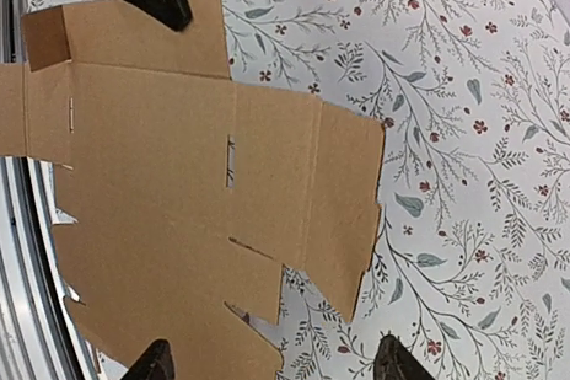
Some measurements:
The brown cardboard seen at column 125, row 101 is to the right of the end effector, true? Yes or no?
No
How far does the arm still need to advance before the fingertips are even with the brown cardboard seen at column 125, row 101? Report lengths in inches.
7.7 in
